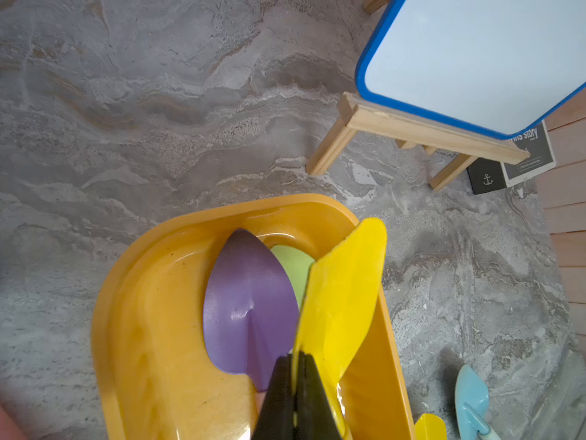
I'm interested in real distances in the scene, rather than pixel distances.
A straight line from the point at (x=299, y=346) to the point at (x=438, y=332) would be 275 millimeters long.
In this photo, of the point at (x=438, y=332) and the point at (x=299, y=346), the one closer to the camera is the point at (x=299, y=346).
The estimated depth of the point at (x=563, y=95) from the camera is 211 millimeters.
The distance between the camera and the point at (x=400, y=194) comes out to 291 millimeters.
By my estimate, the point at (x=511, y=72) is 174 millimeters from the camera.
